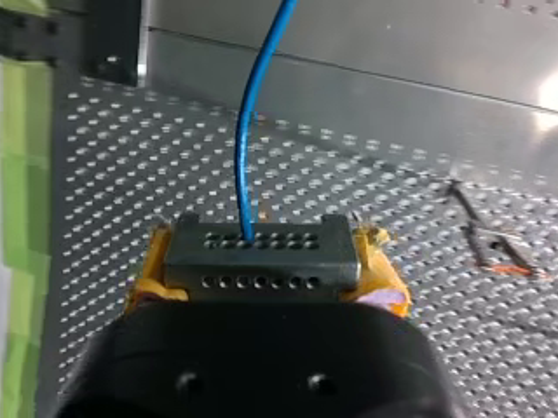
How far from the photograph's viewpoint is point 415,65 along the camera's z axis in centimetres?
45.2

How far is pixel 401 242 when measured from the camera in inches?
19.73

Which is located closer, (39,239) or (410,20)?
(410,20)

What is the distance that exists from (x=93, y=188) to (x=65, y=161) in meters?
0.040

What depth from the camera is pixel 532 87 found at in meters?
0.444

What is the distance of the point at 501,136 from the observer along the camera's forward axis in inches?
18.08

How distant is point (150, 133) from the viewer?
1.662 feet

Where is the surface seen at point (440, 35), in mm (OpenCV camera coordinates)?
(133, -143, 443)

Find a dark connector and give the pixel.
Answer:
(258, 253)

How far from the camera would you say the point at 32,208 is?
1.845 feet

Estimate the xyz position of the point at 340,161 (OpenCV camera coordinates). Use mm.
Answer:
(57, -44, 487)

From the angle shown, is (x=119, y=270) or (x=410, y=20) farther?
(x=119, y=270)

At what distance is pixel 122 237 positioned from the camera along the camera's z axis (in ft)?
1.798

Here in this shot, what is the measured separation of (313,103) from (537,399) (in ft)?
1.206

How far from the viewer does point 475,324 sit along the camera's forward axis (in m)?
0.514

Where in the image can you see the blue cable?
(244, 131)

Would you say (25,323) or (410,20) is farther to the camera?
(25,323)

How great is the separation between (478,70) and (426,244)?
0.160 metres

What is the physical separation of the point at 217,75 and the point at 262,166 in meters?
0.092
